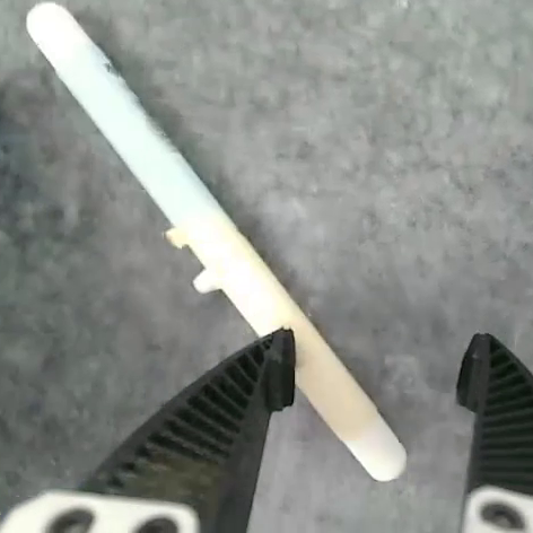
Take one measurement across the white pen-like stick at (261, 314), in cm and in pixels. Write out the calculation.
True size ≈ 14.7 cm
Edge pixels: (29, 14), (388, 479)
Size in the image = √((388 - 29)² + (479 - 14)²) = 587 px
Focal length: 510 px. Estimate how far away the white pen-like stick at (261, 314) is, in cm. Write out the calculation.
Distance from the camera = focal length · true size / size in the image = 510 · 14.7 / 587 = 12.8 cm
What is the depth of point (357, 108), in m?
0.132
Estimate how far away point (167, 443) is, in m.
0.089
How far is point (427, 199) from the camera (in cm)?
13.2
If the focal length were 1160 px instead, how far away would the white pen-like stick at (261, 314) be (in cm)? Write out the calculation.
Distance from the camera = focal length · true size / size in the image = 1160 · 14.7 / 587 = 29.0 cm
